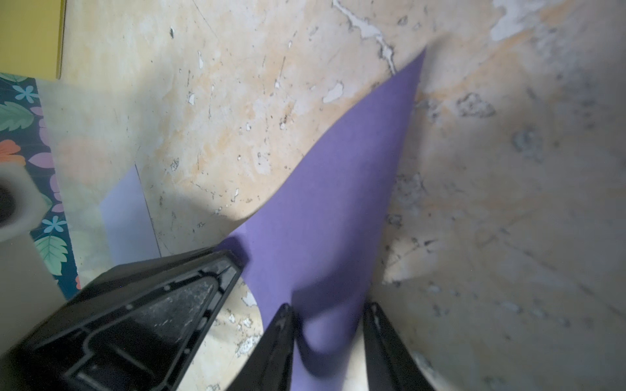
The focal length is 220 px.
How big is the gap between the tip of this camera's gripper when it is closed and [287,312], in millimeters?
18

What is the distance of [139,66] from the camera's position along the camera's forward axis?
18.3 cm

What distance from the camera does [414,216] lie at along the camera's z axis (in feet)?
0.272

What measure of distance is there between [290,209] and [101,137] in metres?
0.293

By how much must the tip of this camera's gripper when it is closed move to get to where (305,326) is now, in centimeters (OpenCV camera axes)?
(-0.9, 1.1, 1.1)

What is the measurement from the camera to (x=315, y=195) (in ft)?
0.318

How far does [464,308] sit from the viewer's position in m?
0.078

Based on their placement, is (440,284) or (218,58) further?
(218,58)

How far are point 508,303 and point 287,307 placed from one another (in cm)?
7.7

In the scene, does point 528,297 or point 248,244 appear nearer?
point 528,297

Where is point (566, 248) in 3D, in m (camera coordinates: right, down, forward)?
(0.069, 0.016, 0.062)

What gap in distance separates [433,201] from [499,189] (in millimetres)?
19

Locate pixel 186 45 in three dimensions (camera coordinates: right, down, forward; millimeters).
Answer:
(-91, -90, 146)

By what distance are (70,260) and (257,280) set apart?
60.9 centimetres

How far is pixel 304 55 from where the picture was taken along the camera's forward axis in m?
0.099

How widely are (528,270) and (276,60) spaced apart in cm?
12.6

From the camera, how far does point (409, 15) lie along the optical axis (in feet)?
0.249

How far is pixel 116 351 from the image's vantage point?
98 mm

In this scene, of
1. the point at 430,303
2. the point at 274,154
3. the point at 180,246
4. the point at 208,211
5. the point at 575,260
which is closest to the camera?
the point at 575,260

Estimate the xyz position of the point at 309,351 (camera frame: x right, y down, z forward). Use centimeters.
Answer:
(-0.6, 7.2, 10.5)

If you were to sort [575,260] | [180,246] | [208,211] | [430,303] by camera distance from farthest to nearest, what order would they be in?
[180,246] > [208,211] > [430,303] > [575,260]

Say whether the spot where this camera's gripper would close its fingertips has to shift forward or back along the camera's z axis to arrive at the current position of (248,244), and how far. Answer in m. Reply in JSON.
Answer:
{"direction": "forward", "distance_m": 0.032}

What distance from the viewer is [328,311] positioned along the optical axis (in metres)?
0.099

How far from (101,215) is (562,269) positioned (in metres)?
0.434

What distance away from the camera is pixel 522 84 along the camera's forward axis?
63 millimetres

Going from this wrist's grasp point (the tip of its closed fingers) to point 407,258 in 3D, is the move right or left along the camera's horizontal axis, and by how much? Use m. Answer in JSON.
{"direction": "right", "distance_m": 0.033}

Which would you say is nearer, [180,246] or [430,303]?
[430,303]
